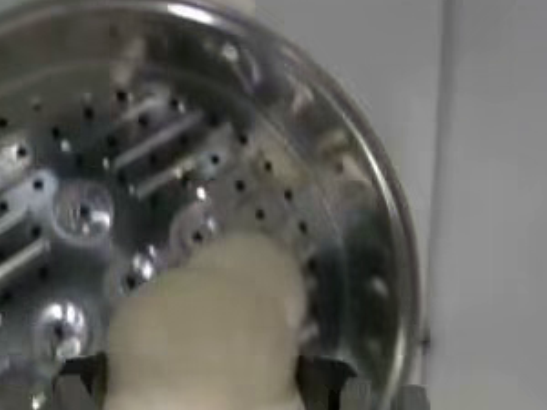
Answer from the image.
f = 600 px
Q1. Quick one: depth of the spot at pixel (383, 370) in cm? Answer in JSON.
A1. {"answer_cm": 32.3}

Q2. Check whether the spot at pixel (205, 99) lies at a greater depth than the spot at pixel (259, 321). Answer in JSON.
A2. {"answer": true}

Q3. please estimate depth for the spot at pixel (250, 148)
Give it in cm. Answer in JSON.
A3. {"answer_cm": 39.7}

